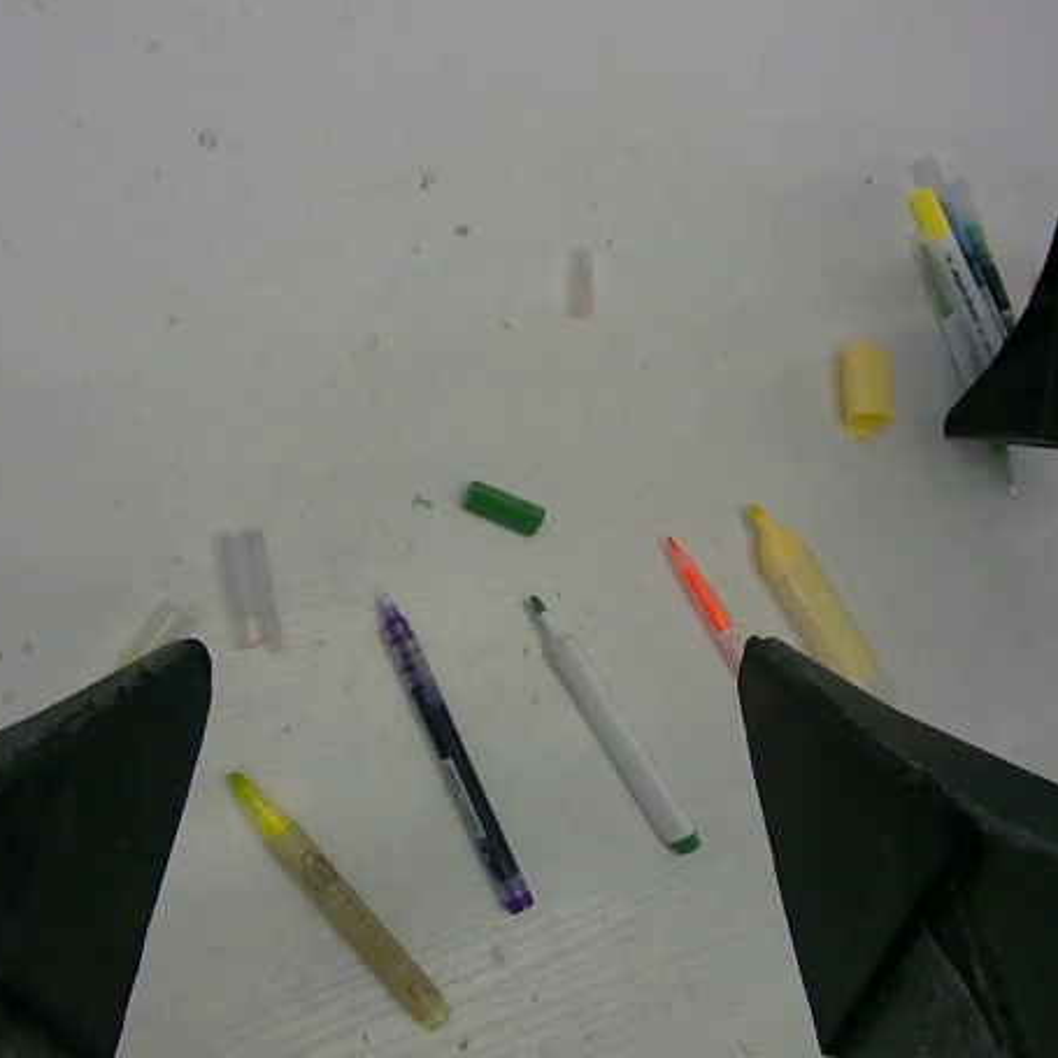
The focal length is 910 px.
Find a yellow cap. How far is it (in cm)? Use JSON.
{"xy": [866, 361], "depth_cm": 43.5}
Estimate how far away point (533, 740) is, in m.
0.337
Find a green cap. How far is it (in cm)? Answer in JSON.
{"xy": [515, 512], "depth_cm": 35.4}
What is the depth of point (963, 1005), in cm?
7.8
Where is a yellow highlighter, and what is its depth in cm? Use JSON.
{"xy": [298, 854], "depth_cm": 29.2}
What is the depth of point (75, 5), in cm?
35.8
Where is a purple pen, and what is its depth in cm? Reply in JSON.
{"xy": [459, 773], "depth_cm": 31.6}
